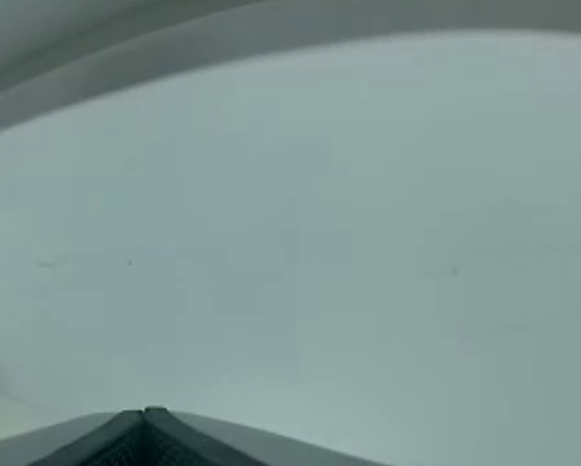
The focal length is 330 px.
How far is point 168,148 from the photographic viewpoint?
0.46 meters

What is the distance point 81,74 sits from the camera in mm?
476

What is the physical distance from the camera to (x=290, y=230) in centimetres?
44.0

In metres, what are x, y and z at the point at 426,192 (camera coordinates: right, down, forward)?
(0.165, -0.047, 0.433)

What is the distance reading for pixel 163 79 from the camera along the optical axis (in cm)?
46.4

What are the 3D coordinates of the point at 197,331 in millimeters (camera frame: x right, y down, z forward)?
(-121, 135, 441)

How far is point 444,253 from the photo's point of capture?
16.82 inches

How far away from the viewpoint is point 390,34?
44.5 centimetres

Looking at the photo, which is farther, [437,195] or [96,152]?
[96,152]

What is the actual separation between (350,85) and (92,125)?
1.292ft

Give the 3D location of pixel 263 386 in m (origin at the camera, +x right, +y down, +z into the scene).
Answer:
(-0.025, 0.201, 0.431)

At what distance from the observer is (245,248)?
1.451 feet

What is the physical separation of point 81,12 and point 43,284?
0.48 metres

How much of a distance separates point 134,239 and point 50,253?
0.17 m

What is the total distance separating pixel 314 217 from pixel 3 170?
1.899ft

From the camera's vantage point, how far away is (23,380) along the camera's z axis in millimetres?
457

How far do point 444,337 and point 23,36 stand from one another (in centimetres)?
80.7

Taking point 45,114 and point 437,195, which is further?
point 45,114

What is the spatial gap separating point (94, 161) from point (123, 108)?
99 millimetres

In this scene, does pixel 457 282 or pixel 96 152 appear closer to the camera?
pixel 457 282

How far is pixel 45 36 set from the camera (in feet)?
1.49
